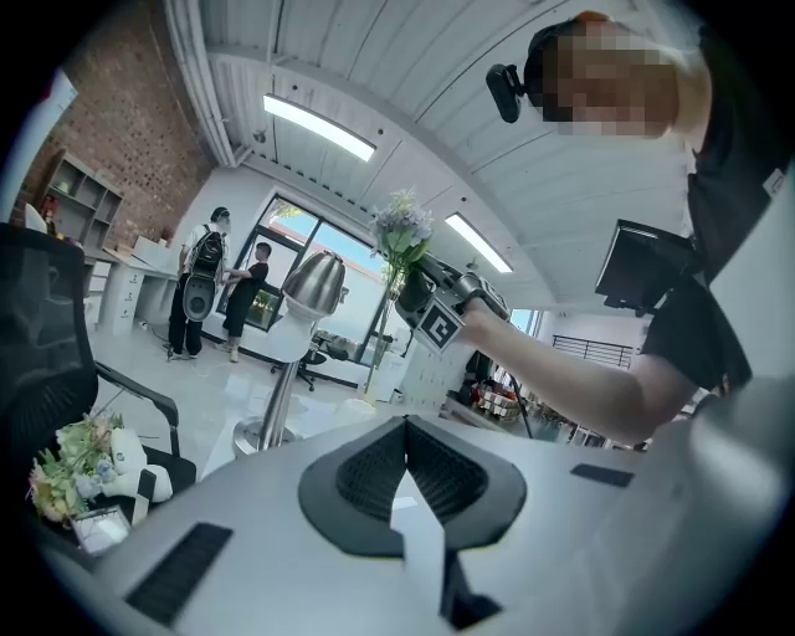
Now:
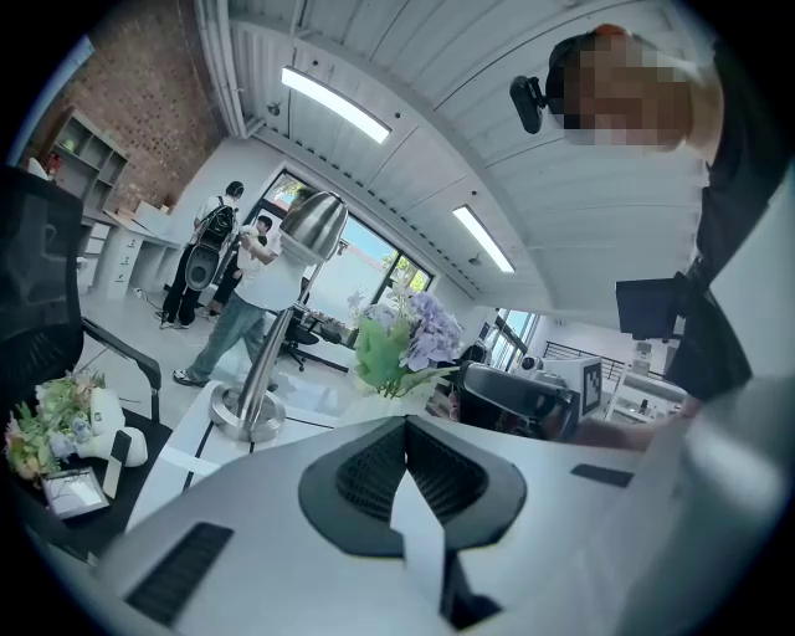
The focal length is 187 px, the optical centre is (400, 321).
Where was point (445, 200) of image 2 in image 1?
[436, 209]
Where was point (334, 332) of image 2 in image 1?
[341, 349]
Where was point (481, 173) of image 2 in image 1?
[468, 179]
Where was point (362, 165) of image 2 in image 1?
[351, 184]
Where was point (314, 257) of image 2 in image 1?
[319, 315]
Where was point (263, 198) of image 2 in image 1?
[259, 224]
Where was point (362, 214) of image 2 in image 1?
[356, 231]
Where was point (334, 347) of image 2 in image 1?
[342, 364]
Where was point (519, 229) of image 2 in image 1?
[512, 229]
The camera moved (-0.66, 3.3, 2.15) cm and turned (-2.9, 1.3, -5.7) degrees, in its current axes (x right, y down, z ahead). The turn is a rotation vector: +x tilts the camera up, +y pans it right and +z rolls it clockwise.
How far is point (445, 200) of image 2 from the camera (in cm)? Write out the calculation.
Same point in image 1: (436, 209)
Lens distortion: too large to triangulate
Depth by eye ≈ 218.1 cm
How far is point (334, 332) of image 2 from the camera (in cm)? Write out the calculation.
Same point in image 1: (341, 349)
Lens distortion: small
Corrected for the turn = (341, 349) rotated by (2.9, -1.3, 5.7) degrees = (335, 333)
Parallax in x = 335 - 334 = 1 px, too small to triangulate
Depth by eye ≈ 322.3 cm
